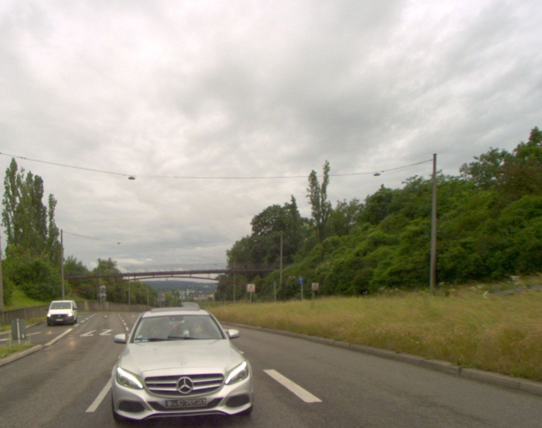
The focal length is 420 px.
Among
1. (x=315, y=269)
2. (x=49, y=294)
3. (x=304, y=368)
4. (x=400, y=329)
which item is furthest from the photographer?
(x=315, y=269)

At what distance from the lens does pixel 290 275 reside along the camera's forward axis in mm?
65912

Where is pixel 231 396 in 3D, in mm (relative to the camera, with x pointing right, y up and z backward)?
(-449, -2142, -4606)

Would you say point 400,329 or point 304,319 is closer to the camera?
point 400,329

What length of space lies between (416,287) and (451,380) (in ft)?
108

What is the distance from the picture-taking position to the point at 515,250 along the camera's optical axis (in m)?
30.6

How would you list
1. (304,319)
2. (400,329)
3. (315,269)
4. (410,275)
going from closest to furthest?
(400,329), (304,319), (410,275), (315,269)

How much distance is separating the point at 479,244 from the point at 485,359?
2703 centimetres

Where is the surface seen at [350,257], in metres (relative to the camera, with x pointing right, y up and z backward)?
(8.64, -5.29, -50.50)

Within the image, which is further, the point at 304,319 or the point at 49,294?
the point at 49,294

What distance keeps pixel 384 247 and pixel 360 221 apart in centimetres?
3285

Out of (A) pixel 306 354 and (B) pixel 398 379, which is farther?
(A) pixel 306 354

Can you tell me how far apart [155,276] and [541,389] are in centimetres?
7361

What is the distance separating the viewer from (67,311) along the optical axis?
90.0 feet

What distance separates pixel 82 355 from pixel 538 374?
11.6m

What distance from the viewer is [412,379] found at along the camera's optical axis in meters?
8.23

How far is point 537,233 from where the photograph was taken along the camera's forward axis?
3095 centimetres

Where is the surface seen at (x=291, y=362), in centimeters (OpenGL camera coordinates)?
(51, -380, -1047)

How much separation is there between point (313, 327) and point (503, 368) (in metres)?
8.41

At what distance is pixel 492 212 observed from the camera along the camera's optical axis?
136 feet

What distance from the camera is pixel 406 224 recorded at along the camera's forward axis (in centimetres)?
5488

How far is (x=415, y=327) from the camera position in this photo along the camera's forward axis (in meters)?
11.0

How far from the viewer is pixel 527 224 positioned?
31778mm
